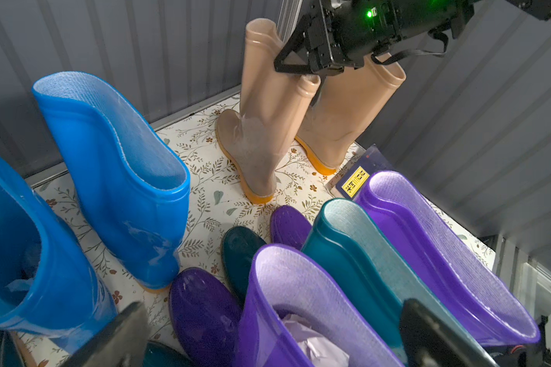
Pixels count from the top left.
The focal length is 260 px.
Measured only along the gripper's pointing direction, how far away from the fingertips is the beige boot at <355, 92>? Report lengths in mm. 396 mm
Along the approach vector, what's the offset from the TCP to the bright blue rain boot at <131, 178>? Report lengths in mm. 102 mm
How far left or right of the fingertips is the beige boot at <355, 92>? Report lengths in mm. Right: 147 mm
